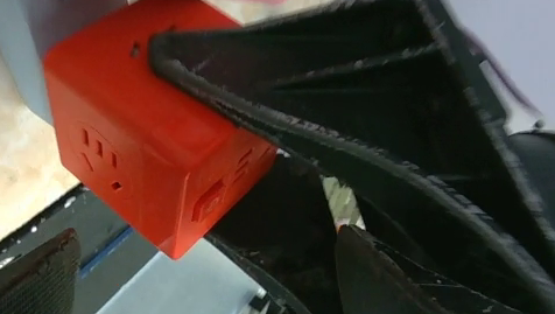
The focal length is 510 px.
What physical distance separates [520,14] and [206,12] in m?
0.64

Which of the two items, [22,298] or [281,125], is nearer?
[22,298]

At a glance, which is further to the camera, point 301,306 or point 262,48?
point 301,306

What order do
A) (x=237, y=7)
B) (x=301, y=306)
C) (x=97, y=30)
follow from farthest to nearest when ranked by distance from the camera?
(x=237, y=7)
(x=301, y=306)
(x=97, y=30)

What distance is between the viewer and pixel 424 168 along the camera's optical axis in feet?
0.43

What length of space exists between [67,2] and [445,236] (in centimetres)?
12.8

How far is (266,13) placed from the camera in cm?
35.4

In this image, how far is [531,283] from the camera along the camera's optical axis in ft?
0.36

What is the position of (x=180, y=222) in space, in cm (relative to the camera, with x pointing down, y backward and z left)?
(2.0, -15.1, 3.0)

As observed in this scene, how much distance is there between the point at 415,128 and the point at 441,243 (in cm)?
3.3

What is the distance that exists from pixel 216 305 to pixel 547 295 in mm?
538

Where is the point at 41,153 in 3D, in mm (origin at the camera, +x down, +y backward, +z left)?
(-2, -218, 108)

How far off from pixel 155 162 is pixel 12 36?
71mm

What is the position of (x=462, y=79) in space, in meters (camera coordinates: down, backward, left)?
(-0.020, -0.136, -0.046)

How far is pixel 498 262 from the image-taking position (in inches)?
4.51

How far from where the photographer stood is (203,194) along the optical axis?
151 millimetres

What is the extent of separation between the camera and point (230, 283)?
0.62 metres

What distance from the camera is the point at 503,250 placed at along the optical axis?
112 millimetres

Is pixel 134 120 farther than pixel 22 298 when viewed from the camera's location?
Yes

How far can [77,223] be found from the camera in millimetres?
269

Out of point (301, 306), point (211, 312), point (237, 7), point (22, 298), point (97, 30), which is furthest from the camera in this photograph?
point (211, 312)

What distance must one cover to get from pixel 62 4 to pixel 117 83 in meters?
0.04

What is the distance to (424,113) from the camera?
145mm
